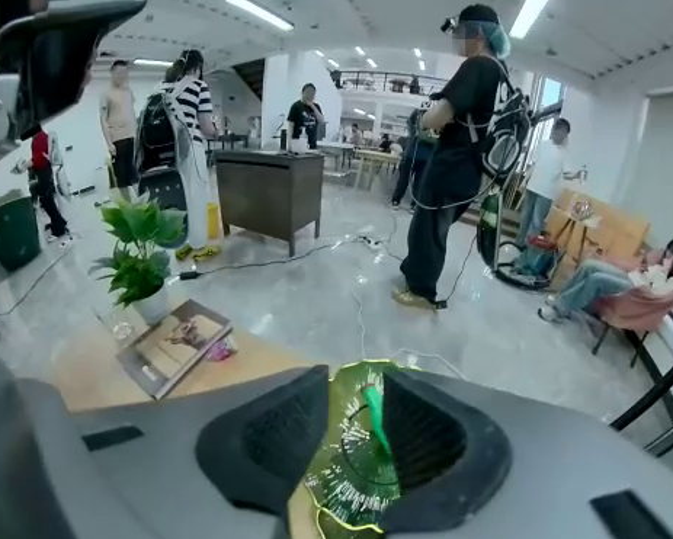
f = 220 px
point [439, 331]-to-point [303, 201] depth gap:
0.4 metres
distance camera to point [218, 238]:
1.9 metres
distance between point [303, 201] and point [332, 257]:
0.5 metres
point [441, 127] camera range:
0.8 metres
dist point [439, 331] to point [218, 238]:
1.9 metres
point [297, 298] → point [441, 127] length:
1.2 metres
